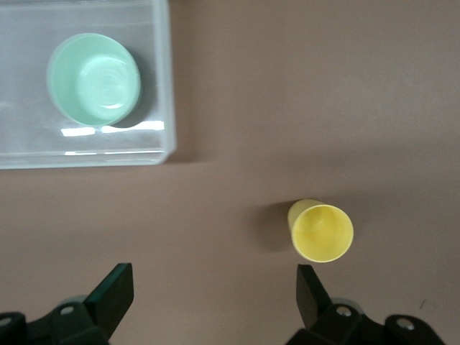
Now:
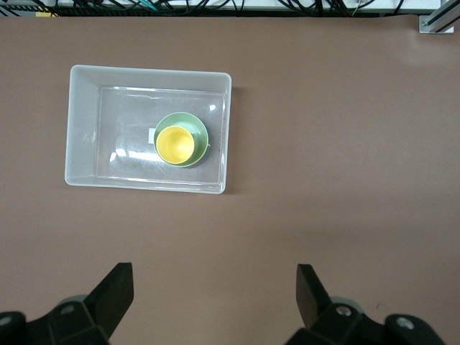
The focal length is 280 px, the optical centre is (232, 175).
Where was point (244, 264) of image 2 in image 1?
[222, 263]
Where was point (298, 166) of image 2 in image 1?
[292, 108]
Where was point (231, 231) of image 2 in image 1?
[197, 218]
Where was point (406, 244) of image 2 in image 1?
out of view
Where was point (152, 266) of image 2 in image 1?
[88, 277]
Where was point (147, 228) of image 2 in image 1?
[73, 224]
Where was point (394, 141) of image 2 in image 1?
[447, 52]
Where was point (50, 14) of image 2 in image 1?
out of view
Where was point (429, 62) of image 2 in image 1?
out of view
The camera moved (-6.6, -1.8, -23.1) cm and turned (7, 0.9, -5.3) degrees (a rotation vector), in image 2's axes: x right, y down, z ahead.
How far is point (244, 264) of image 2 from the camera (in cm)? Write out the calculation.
Same point in image 1: (222, 263)
Lens distortion: small
Corrected for the turn = (222, 263) rotated by (-7, -0.9, 5.3) degrees = (207, 301)
Disparity in x = 207 - 244 = -37 px
Pixels from centre = 207 - 232 = -25 px
Depth = (focal length * move right - pixels from centre * move ahead) / disparity = (280 * (-6.6) - (-25) * (-23.1)) / (-37) = (-1848 - 577.5) / (-37) = -2425.5 / (-37) = 65.6 cm
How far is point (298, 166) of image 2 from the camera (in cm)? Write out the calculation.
Same point in image 1: (292, 108)
Lens distortion: small
Corrected for the turn = (292, 108) rotated by (-7, -0.9, 5.3) degrees = (290, 149)
Disparity in y = 149 - 166 = -17 px
Pixels from centre = 149 - 175 = -26 px
Depth = (focal length * move down - pixels from centre * move ahead) / disparity = (280 * (-1.8) - (-26) * (-23.1)) / (-17) = (-504 - 600.6) / (-17) = -1104.6 / (-17) = 65.0 cm
